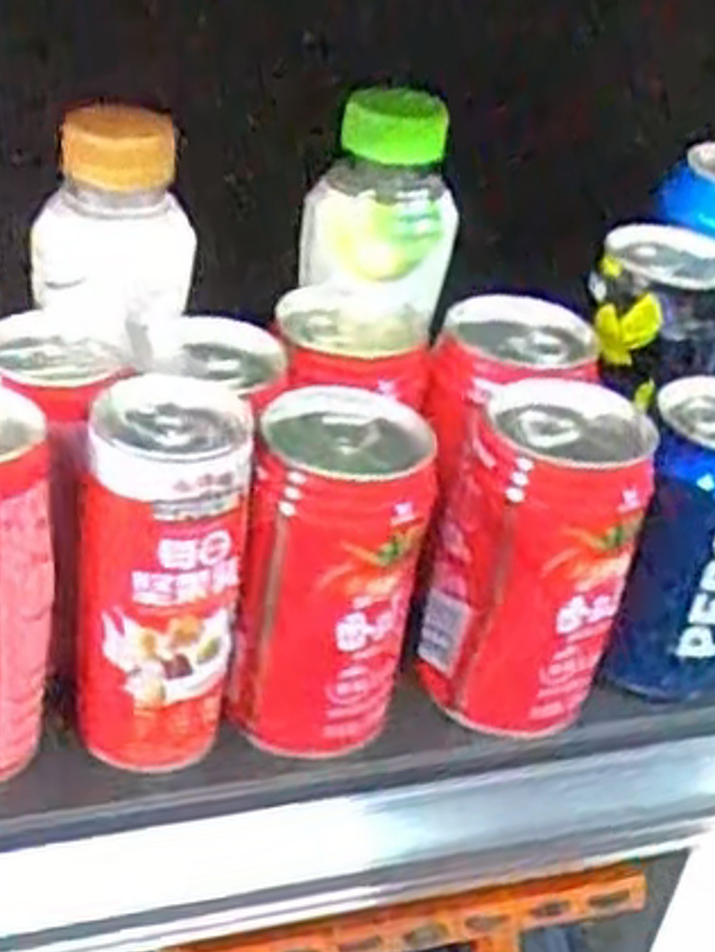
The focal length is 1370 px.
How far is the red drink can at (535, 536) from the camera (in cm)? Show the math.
Edge pixels: (581, 382), (480, 733)
Physical size ≈ 13.9 cm
Size in the image = √((581 - 480)² + (733 - 382)²) = 365 px
Depth = focal length × physical size / size in the image = 1370 × 13.9 / 365 = 52.2 cm
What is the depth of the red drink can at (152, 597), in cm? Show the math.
Edge pixels: (175, 376), (142, 773)
Physical size ≈ 14.0 cm
Size in the image = √((175 - 142)² + (773 - 376)²) = 398 px
Depth = focal length × physical size / size in the image = 1370 × 14.0 / 398 = 48.2 cm
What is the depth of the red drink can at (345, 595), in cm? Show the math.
Edge pixels: (355, 387), (315, 759)
Physical size ≈ 13.7 cm
Size in the image = √((355 - 315)² + (759 - 387)²) = 374 px
Depth = focal length × physical size / size in the image = 1370 × 13.7 / 374 = 50.2 cm
